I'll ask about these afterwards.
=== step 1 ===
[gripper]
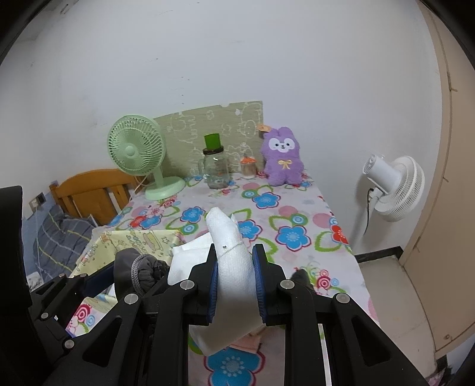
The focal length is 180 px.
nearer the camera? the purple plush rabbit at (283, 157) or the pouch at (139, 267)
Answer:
Of the two, the purple plush rabbit at (283, 157) and the pouch at (139, 267), the one nearest the camera is the pouch.
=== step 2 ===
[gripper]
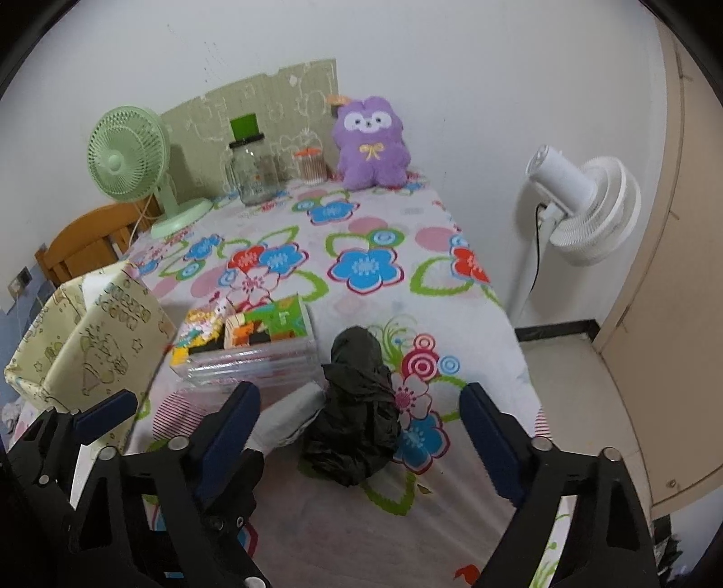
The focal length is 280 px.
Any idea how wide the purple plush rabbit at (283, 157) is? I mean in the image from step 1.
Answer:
The real width of the purple plush rabbit at (283, 157) is roughly 13.1 cm.
